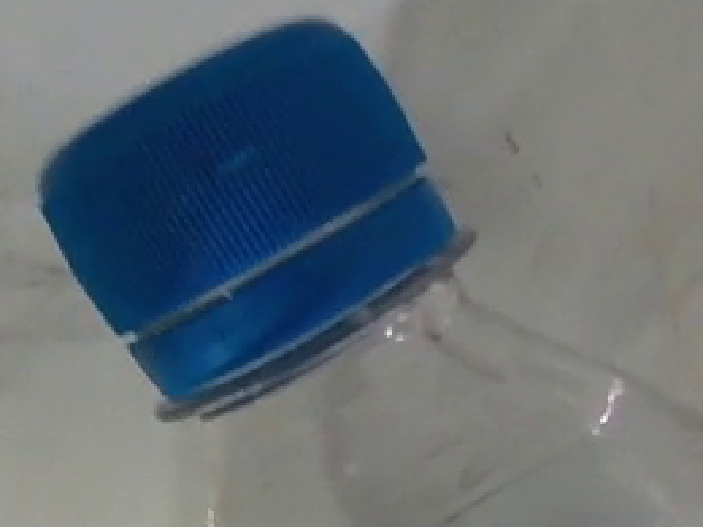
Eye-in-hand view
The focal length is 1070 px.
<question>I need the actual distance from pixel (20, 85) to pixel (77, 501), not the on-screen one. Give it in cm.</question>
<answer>4.7</answer>
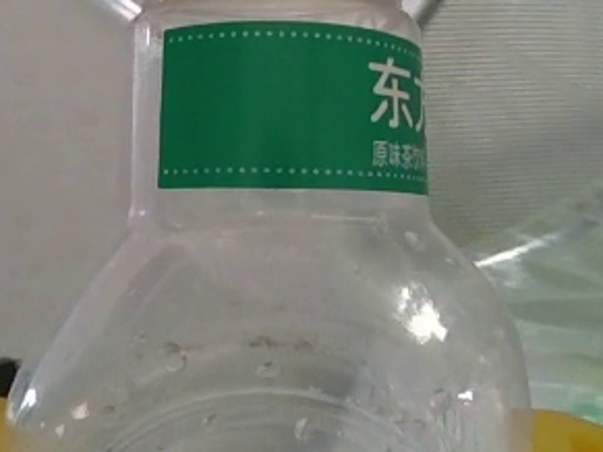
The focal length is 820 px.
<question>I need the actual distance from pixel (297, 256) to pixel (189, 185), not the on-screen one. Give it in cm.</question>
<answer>1.4</answer>
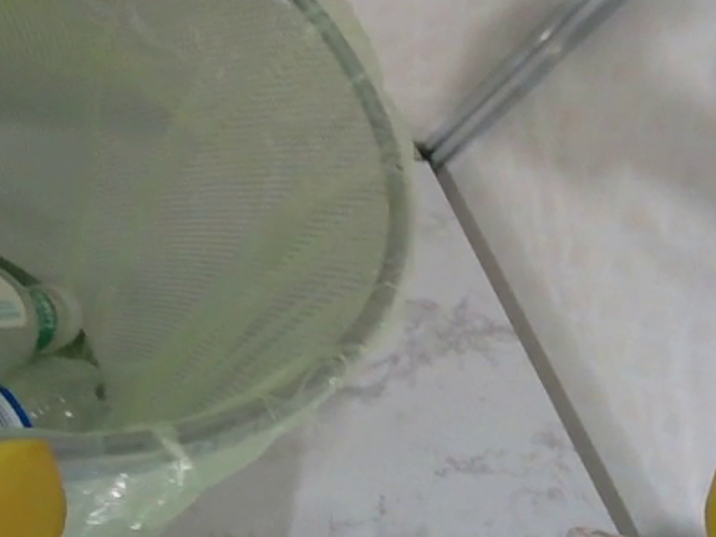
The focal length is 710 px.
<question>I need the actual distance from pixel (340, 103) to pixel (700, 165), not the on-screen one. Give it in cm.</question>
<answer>50.7</answer>
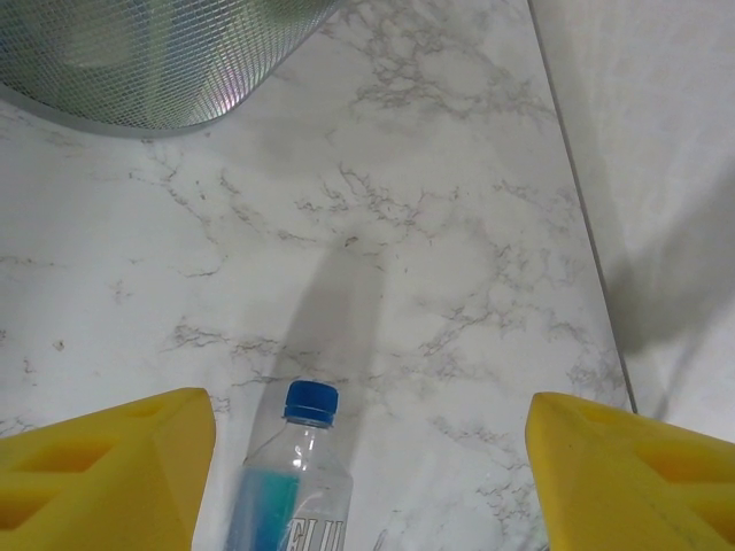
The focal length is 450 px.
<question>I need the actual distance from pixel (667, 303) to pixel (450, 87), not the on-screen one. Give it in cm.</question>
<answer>42.0</answer>
